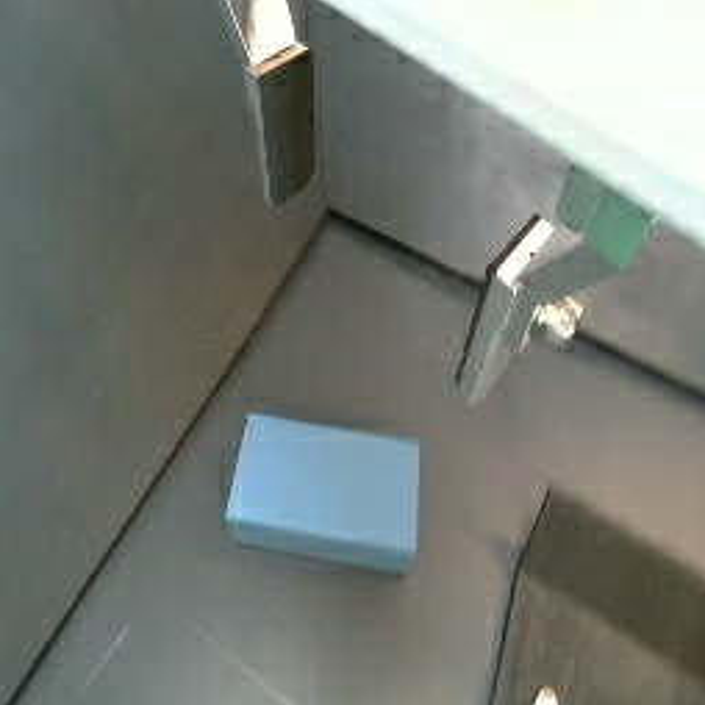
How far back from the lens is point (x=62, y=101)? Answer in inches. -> 9.2 in.
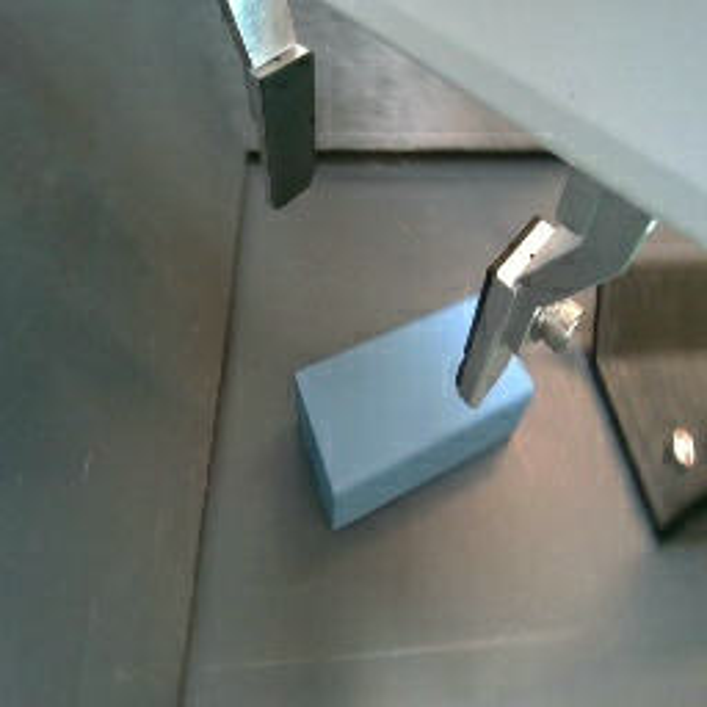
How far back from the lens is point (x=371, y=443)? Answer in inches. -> 7.1 in.
